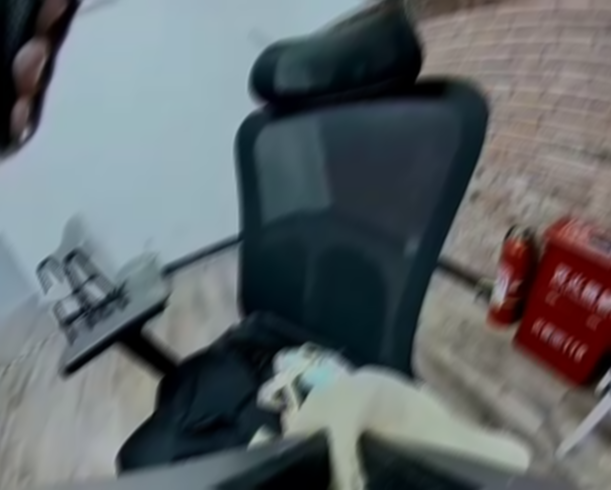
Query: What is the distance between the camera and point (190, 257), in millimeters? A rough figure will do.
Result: 2230 millimetres
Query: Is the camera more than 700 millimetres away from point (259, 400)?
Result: no
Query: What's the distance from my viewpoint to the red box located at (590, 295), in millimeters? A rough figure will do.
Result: 552 millimetres
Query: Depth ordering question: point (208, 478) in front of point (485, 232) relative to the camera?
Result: yes
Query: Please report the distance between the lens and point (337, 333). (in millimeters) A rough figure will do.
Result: 478 millimetres
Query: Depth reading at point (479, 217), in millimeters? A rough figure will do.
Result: 1100 millimetres
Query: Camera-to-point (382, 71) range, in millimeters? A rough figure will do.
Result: 388 millimetres
